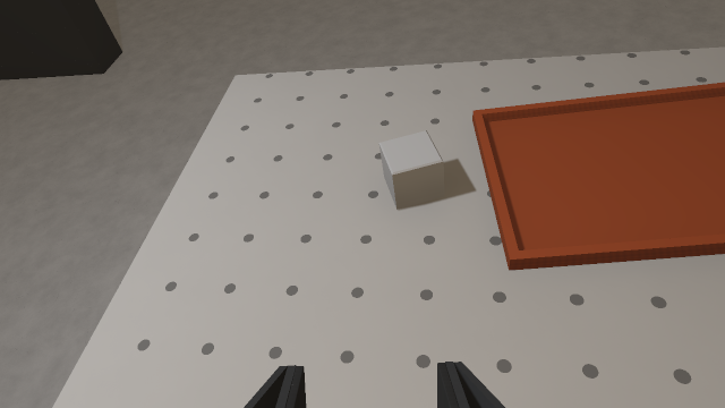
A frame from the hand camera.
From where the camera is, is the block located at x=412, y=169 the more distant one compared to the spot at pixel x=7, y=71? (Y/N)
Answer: N
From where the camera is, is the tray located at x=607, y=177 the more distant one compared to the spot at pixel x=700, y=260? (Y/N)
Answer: Y
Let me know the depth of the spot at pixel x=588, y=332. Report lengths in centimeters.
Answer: 31.1
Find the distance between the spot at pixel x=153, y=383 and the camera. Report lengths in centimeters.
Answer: 33.0
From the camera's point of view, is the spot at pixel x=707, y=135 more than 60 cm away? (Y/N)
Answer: N
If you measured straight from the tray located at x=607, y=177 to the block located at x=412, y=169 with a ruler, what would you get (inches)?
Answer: 6.3
